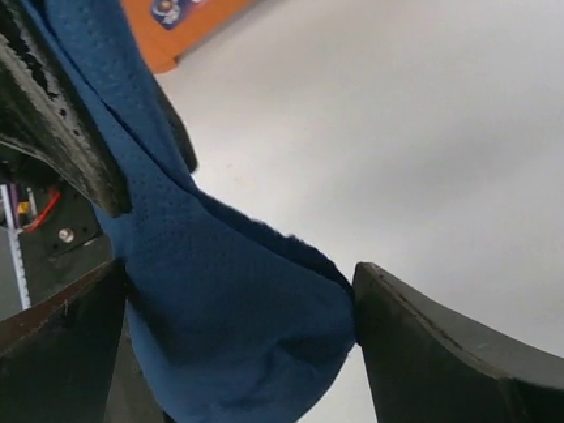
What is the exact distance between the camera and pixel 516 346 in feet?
0.299

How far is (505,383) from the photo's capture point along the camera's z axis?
69 millimetres

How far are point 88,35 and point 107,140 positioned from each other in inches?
0.77

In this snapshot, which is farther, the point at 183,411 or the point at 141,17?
the point at 141,17

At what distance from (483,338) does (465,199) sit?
33.0 cm

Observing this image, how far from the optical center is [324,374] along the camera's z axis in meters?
0.151

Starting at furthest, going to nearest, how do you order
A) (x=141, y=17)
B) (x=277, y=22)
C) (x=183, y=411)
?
1. (x=277, y=22)
2. (x=141, y=17)
3. (x=183, y=411)

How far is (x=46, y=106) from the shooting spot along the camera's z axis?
9.1 cm

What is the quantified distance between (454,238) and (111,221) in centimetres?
33.5

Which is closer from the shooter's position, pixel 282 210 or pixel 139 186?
pixel 139 186

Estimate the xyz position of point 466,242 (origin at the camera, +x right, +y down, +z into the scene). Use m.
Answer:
(0.139, 0.023, 0.397)

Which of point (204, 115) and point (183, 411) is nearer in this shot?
point (183, 411)

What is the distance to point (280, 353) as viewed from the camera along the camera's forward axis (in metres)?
0.143

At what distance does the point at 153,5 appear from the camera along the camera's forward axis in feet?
1.367

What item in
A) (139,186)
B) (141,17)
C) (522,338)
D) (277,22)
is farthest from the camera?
(277,22)

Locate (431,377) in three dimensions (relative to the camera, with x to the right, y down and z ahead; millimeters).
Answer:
(26, 29, 92)

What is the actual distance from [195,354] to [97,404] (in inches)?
1.28

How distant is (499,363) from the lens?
0.264ft

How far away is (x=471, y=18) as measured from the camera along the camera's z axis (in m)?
0.431

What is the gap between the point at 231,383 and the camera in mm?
150

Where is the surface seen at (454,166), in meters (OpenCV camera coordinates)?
(0.135, -0.035, 0.412)

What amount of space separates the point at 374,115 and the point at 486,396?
0.388 meters

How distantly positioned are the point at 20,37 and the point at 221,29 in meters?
0.448
